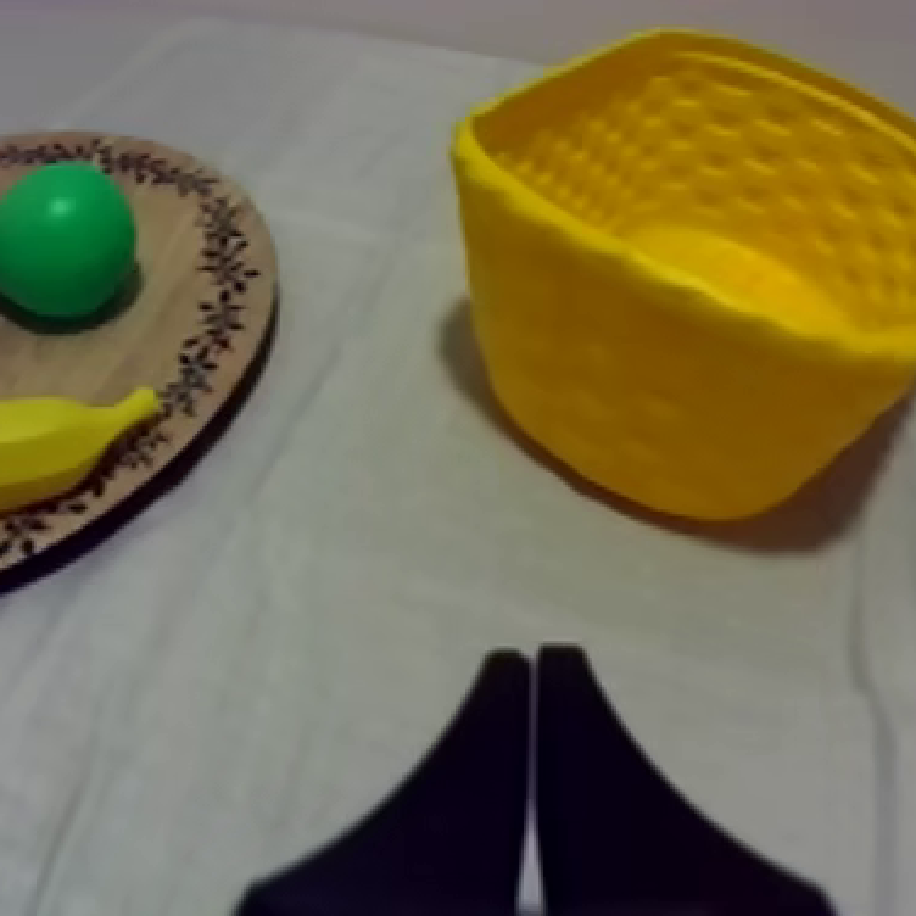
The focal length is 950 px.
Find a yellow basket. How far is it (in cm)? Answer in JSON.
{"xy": [727, 227], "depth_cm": 45.8}
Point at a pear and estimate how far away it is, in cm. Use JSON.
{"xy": [45, 249], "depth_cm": 32.0}
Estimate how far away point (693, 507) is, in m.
0.329
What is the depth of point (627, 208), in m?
0.437
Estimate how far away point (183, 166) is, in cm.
41.9
